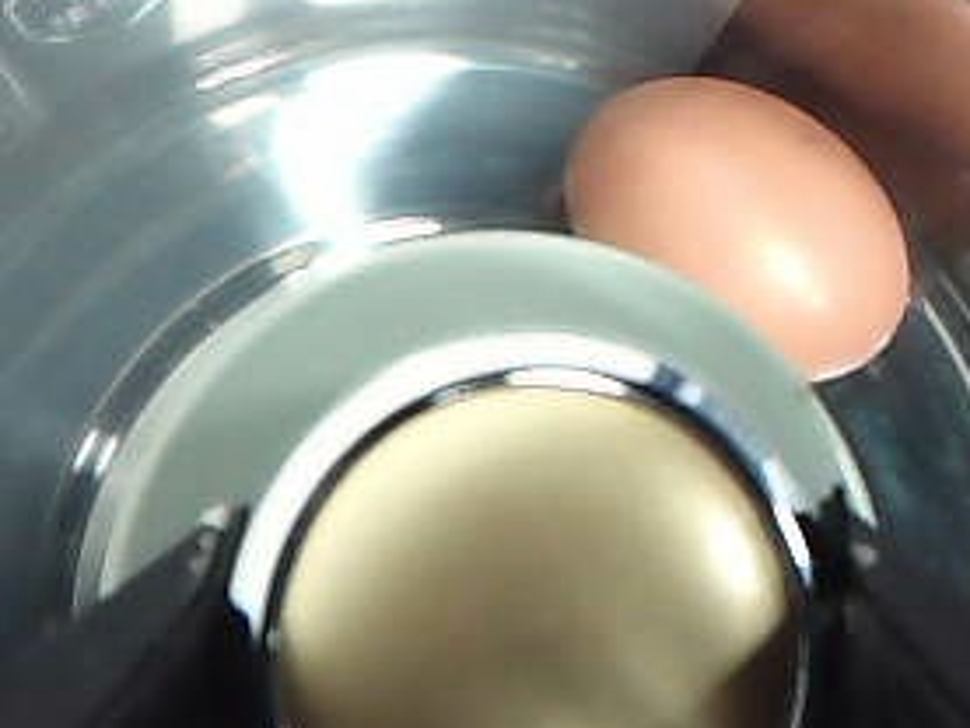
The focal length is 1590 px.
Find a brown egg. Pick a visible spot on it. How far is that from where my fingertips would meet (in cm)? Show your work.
Where the fingertips would meet: pixel (529, 564), depth ≈ 13.3 cm
Brown egg: pixel (702, 173), depth ≈ 21.1 cm
Forward = object depth − fingertip depth = 21.1 − 13.3 = 7.8 cm
Right of the fingertips ≈ 2.3 cm
Down from the fingertips ≈ -3.6 cm
Distance = √(forward² + right² + down²) = √(7.8² + 2.3² + (-3.6)²) = 8.9 cm
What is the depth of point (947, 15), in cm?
20.7
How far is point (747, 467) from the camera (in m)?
0.12
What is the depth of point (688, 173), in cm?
21.1
